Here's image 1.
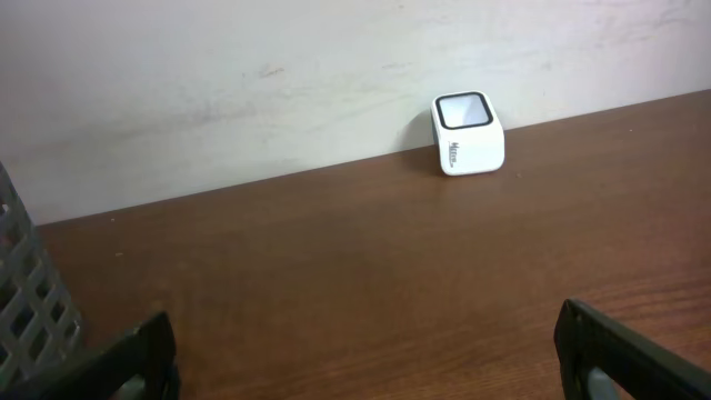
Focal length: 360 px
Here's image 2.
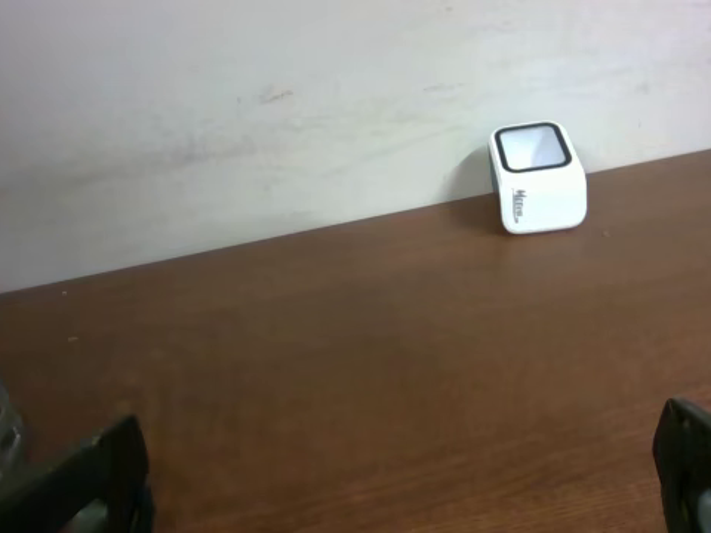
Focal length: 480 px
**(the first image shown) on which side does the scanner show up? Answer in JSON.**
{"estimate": "right"}

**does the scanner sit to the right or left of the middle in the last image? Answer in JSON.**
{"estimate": "right"}

